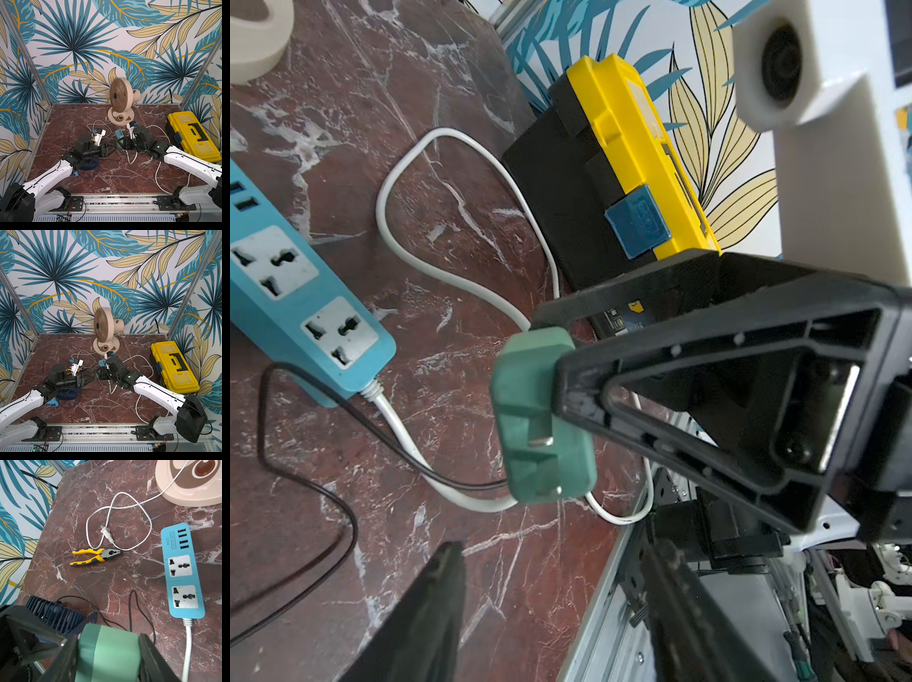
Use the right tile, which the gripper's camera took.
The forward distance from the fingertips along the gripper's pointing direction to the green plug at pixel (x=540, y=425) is 2 cm.
